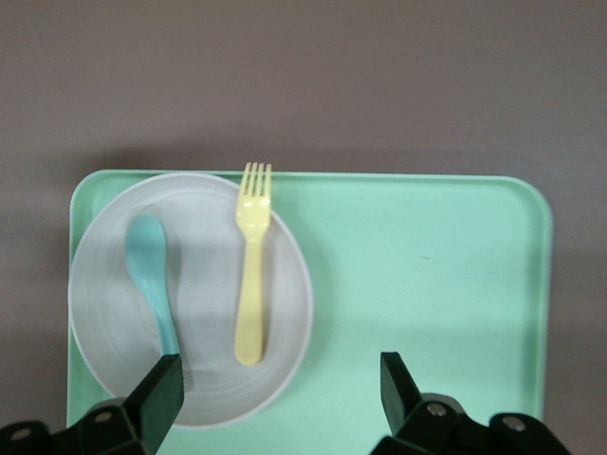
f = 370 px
depth reading for the surface at (245, 268) (centimetres) ... 29.5
fork in view ... 1.
plate in frame ... 1.
depth of the surface at (323, 81) (centimetres) ... 29.3
tray position in the image ... (427, 284)
